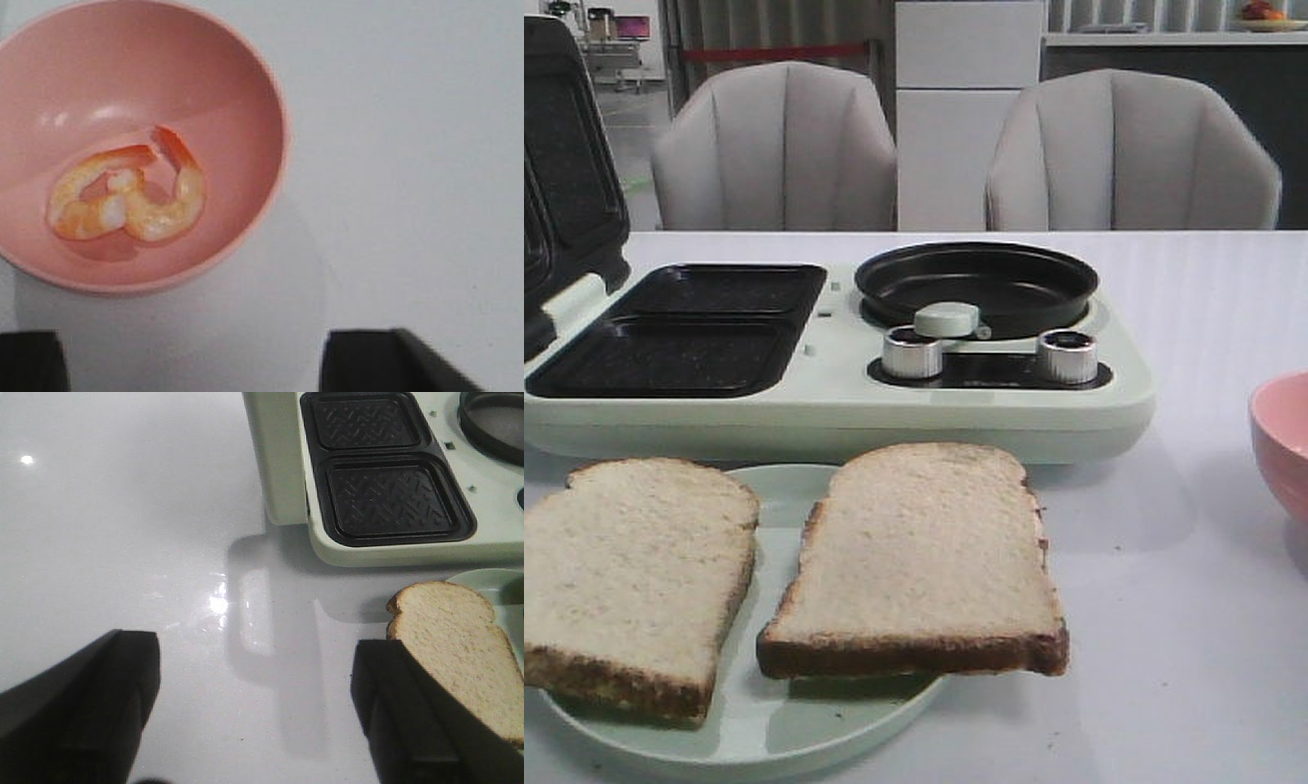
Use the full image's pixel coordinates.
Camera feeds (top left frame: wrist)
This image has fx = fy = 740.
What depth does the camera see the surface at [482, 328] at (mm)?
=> Roughly 331 millimetres.
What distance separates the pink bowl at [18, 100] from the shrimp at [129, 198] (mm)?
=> Roughly 65 millimetres.
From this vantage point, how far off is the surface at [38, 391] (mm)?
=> Roughly 95 millimetres.
